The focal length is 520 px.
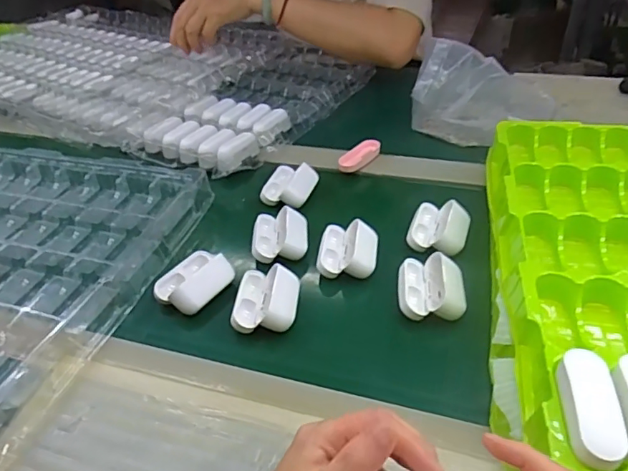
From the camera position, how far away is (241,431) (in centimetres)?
35.5

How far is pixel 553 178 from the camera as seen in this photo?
47.9cm

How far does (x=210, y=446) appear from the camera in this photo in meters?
0.350

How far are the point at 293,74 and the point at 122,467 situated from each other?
67.9 cm

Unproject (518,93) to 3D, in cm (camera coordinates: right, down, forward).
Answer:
(25.8, -18.0, 66.3)

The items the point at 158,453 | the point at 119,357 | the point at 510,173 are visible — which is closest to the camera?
the point at 158,453

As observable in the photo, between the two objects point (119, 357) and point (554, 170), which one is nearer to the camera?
point (119, 357)

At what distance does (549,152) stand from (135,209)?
436mm

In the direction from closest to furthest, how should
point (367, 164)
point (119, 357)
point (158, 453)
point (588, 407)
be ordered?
point (588, 407), point (158, 453), point (119, 357), point (367, 164)

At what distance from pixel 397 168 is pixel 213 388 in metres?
0.367

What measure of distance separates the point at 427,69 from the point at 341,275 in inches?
11.72

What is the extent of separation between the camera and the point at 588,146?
530 mm

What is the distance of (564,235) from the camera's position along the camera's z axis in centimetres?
42.1

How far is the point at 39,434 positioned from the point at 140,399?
7.0 cm

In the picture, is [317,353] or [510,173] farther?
[510,173]

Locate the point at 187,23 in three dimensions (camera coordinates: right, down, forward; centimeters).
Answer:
(-17.5, -29.3, 72.1)

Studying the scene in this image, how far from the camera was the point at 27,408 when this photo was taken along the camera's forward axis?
0.381 meters

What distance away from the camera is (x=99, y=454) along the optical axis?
1.161ft

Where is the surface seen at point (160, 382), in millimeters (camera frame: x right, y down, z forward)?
(-117, 112, 394)

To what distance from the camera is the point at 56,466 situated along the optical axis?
346 mm

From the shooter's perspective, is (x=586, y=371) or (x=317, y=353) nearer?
(x=586, y=371)

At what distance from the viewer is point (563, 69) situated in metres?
1.985

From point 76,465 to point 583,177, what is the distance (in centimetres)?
47.1
